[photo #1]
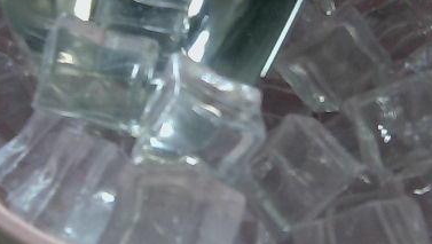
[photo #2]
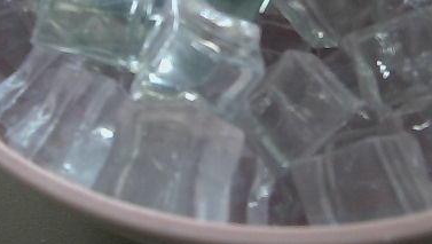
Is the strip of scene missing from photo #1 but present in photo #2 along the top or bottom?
Bottom.
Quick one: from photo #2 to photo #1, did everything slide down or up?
Down.
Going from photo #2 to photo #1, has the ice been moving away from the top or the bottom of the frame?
The top.
